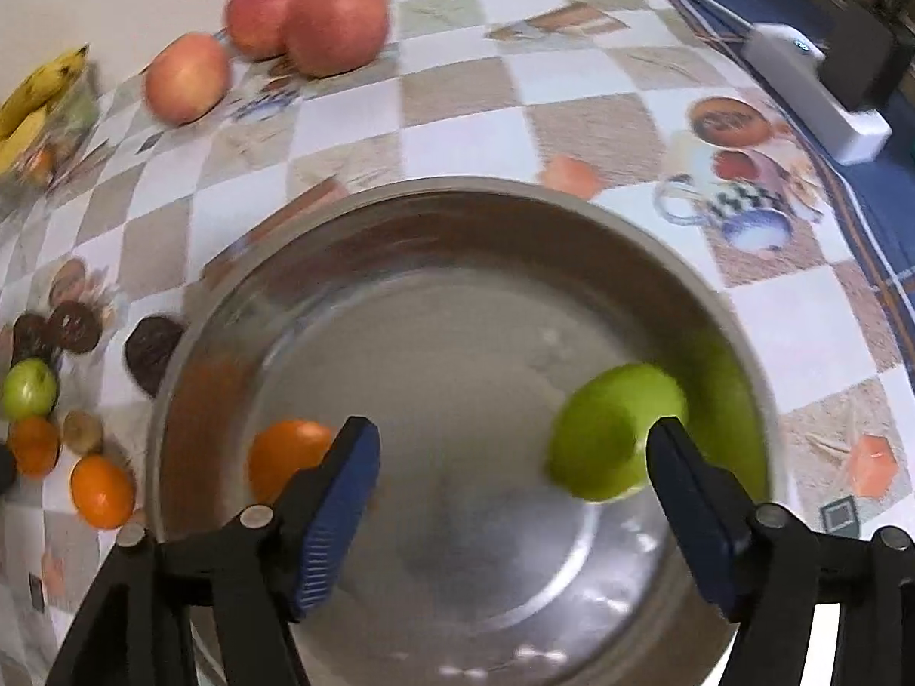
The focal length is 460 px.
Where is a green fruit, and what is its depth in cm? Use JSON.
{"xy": [597, 444], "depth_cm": 13.7}
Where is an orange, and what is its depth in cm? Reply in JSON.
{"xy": [287, 447], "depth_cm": 13.8}
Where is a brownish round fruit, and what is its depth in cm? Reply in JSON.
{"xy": [337, 22], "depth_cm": 23.6}
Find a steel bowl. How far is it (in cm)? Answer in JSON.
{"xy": [501, 618], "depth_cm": 14.0}
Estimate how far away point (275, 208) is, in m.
0.218
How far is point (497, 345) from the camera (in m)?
0.185
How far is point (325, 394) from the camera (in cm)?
17.9
